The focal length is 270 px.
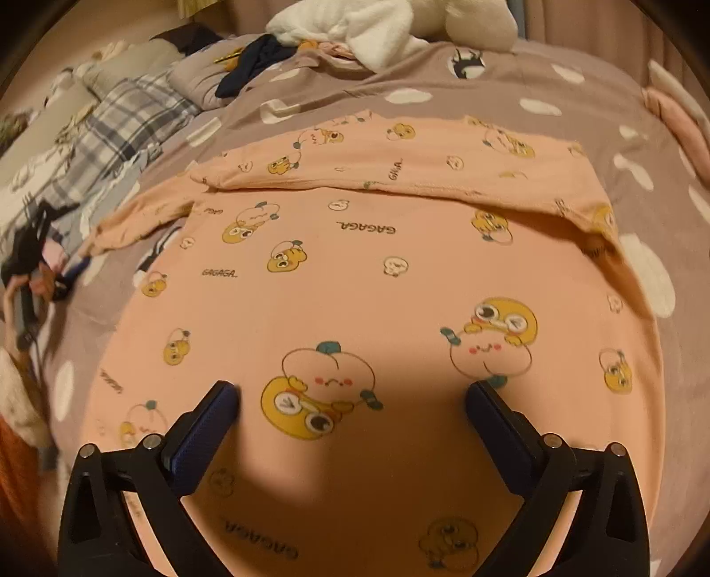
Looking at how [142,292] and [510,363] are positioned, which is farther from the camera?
[142,292]

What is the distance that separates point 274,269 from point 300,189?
0.268 feet

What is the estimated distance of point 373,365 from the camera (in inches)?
4.33

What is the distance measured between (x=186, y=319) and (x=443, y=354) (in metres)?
0.143

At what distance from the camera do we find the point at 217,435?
0.085m

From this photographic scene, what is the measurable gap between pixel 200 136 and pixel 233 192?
32.1cm

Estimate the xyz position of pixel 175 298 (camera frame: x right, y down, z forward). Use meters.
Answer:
(-0.120, -0.004, 0.155)

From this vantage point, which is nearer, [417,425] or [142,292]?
[417,425]

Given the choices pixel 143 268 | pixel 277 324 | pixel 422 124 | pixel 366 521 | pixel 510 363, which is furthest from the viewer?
pixel 422 124

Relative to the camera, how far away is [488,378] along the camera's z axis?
9.9cm

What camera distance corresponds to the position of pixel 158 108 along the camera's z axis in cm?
47.0

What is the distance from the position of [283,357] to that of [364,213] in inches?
3.72

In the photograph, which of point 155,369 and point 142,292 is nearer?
point 155,369

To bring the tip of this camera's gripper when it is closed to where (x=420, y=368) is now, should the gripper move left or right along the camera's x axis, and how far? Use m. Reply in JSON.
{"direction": "right", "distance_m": 0.026}

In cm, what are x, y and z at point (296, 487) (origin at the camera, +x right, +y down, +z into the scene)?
(-2.2, 7.0, 8.6)

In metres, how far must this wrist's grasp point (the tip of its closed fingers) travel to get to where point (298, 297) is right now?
0.050

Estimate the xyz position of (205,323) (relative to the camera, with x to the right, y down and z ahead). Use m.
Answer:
(-0.084, 0.011, 0.138)

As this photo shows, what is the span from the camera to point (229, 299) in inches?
5.64

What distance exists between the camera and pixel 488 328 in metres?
0.110

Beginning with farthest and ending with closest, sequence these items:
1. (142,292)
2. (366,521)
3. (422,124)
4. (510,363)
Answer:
(422,124) > (142,292) > (510,363) > (366,521)

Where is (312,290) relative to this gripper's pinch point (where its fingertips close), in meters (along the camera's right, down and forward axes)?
(-0.022, -0.043, 0.005)

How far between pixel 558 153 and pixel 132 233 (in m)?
0.465

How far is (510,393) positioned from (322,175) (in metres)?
0.188

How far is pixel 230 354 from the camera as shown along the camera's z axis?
12.3 cm

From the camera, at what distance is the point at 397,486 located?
0.272 ft

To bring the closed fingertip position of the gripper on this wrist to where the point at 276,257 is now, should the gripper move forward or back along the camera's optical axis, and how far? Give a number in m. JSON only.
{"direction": "forward", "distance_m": 0.023}

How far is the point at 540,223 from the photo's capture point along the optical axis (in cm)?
13.2
